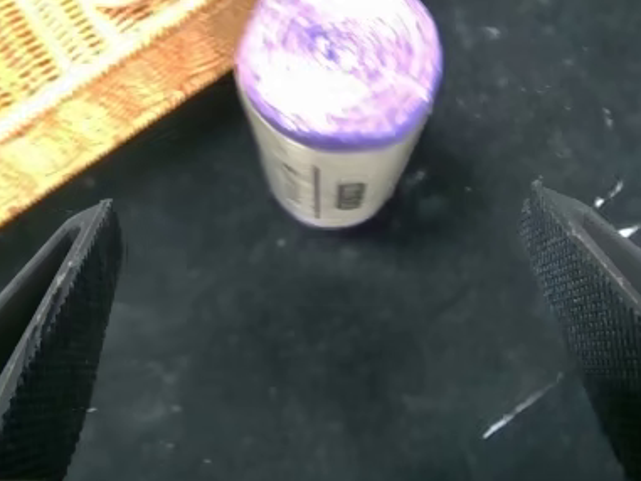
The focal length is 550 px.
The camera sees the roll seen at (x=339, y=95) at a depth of 16 centimetres.
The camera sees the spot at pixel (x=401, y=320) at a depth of 26 centimetres.
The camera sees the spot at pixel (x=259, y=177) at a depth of 28 centimetres.
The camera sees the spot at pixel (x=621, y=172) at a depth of 28 centimetres.
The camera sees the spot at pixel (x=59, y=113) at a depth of 22 centimetres.
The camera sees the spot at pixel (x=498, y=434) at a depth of 26 centimetres.
